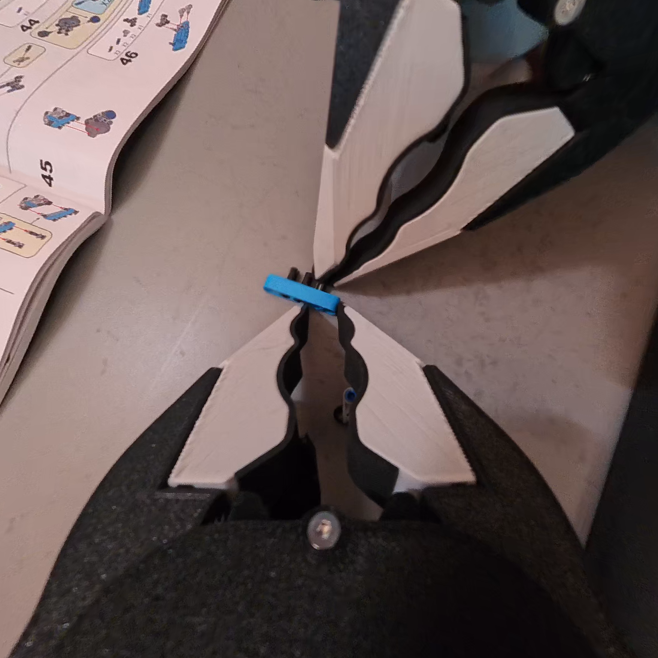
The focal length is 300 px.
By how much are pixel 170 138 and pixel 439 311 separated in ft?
0.60

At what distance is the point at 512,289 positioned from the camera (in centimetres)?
15.9

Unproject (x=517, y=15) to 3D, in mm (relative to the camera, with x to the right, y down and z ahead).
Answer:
(51, -85, 83)

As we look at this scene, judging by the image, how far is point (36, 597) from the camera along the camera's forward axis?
12.8cm

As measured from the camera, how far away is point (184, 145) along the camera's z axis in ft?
0.58

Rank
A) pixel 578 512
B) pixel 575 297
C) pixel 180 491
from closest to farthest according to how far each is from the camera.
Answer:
pixel 180 491 < pixel 578 512 < pixel 575 297

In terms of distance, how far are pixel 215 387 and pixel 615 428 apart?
18.2 cm

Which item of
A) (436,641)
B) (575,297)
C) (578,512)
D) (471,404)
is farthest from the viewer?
(575,297)

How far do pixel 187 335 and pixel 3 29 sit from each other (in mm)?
218

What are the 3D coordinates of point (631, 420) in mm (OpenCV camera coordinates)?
(142, 43, 142)

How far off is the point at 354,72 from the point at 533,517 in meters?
0.11

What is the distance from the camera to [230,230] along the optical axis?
16.6cm

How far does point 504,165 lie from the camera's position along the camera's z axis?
9.8 cm

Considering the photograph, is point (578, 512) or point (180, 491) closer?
point (180, 491)

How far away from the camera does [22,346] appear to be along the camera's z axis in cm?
14.7

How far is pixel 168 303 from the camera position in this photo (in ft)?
0.52

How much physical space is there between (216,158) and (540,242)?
0.19 meters

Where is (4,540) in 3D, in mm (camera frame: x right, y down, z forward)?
(-146, 95, 133)

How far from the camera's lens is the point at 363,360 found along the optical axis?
0.321 ft

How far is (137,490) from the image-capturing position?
0.06 m

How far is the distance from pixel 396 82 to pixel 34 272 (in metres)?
0.17

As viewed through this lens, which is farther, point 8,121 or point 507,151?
point 8,121

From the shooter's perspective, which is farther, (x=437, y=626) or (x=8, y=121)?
(x=8, y=121)
